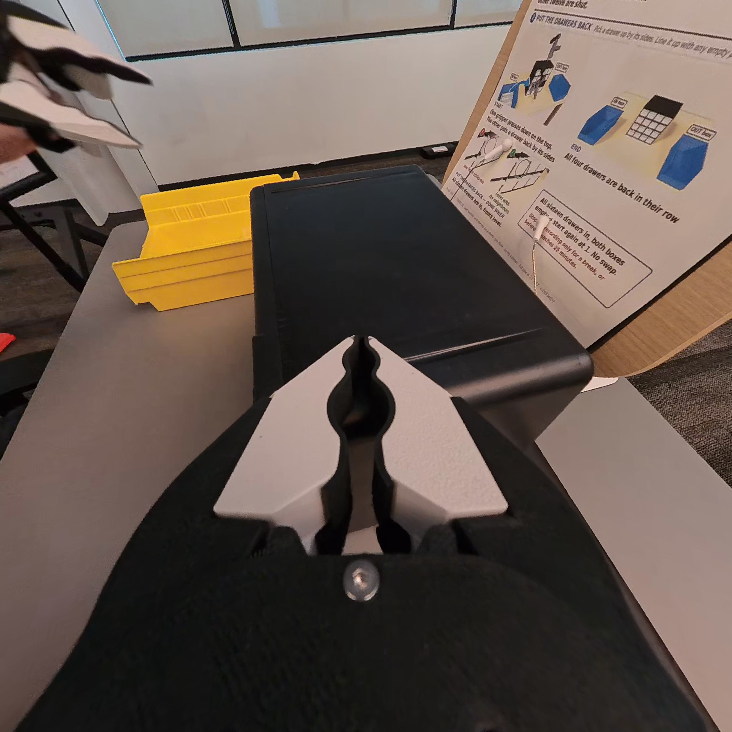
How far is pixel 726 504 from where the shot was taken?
29.9cm

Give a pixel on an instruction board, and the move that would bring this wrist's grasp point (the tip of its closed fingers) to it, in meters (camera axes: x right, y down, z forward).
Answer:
[618,130], offset (0.184, -0.156, 0.068)

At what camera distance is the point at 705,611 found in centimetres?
25.2

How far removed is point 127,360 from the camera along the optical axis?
44.4 cm

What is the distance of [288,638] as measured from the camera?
44 millimetres

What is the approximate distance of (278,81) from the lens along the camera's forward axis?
218.1 centimetres

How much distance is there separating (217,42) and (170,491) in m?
3.039

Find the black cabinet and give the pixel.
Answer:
(396, 257)

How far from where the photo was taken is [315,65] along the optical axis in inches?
85.63

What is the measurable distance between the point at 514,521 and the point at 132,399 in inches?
18.83

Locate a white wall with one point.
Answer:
(277, 99)

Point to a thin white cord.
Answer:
(535, 253)

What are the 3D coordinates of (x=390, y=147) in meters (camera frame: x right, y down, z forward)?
(0.211, -1.906, 2.677)

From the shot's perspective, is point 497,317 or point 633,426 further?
point 633,426

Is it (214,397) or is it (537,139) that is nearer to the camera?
(537,139)

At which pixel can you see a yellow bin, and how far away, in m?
(190,253), 0.433 m

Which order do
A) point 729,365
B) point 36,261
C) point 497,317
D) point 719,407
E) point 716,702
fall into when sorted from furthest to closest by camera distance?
1. point 36,261
2. point 729,365
3. point 719,407
4. point 716,702
5. point 497,317

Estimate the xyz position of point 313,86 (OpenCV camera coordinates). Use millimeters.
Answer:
(-383, -2053, 2258)

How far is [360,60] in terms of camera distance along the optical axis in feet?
7.273

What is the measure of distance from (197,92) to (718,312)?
3.012 meters

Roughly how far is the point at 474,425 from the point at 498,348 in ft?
0.265

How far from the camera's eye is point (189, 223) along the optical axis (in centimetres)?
58.5

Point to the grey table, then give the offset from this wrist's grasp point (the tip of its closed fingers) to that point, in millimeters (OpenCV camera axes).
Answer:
(130,396), offset (-308, 53, 251)
